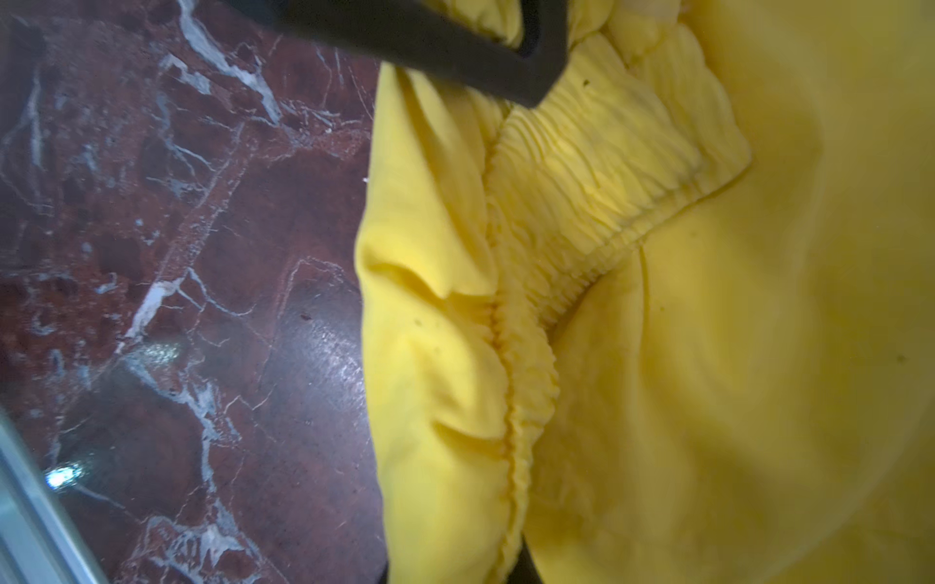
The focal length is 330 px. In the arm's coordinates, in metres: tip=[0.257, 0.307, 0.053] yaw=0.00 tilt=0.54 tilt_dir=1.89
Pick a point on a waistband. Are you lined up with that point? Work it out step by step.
Waistband: at (607, 167)
Going straight down, the gripper lands at: (480, 426)
Error right in the picture ≈ 0.043 m
Error up in the picture ≈ 0.088 m
Picture right, in the arm's axes = (cos(yaw), sin(yaw)) = (cos(0.00), sin(0.00)) = (1.000, 0.000)
Picture up, in the arm's axes = (-sin(yaw), cos(yaw)) = (0.000, 1.000)
Move = error right · picture right + error up · picture up = 0.043 · (1.000, 0.000) + 0.088 · (0.000, 1.000) = (0.043, 0.088) m
Goal = tip + move = (0.257, 0.307) + (0.043, 0.088) = (0.300, 0.395) m
Length of the move = √(0.043² + 0.088²) = 0.098 m
Lined up (within 0.02 m)? 0.098 ≥ 0.02, so no
